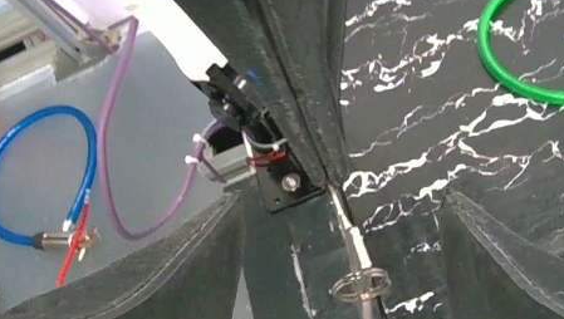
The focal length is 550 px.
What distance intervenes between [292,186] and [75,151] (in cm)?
32.3

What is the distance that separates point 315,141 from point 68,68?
75.1 centimetres

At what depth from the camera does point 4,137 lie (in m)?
0.80

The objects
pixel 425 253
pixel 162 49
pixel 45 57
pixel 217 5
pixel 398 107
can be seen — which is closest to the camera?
pixel 217 5

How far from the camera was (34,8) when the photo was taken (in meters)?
0.76

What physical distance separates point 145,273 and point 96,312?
2.0cm

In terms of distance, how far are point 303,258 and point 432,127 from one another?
7.30 inches

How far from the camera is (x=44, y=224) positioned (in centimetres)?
69.8

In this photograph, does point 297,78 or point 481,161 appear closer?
point 297,78

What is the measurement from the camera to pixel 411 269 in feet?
1.60

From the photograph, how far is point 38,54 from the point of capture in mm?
885

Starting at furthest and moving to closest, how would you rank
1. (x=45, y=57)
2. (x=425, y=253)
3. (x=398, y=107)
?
1. (x=45, y=57)
2. (x=398, y=107)
3. (x=425, y=253)

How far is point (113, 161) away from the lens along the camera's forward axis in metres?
0.71

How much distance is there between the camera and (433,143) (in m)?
0.54

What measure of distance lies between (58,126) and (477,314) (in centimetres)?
76.1

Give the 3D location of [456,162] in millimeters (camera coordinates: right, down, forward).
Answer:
(171, 3, 518)

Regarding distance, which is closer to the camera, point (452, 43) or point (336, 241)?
point (336, 241)

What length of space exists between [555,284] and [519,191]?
1.433 ft

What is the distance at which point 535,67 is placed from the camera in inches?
20.86

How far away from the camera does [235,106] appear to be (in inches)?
20.19

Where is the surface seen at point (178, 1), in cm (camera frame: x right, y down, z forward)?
(-2.6, -4.0, 14.2)

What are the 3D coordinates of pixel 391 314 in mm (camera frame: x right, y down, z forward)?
(97, 136, 478)

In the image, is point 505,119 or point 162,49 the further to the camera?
point 162,49
